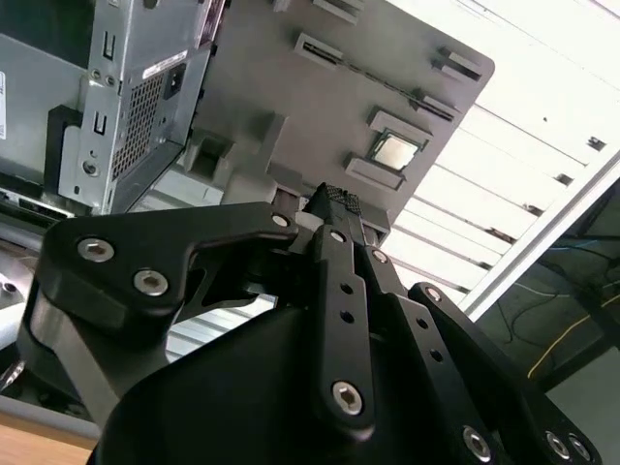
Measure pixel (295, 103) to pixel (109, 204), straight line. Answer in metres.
0.185
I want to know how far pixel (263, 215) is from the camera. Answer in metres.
0.112
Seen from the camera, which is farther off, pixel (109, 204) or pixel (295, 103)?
pixel (295, 103)
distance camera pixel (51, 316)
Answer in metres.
0.072
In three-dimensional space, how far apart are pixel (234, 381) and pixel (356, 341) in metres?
0.026
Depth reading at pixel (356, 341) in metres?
0.078
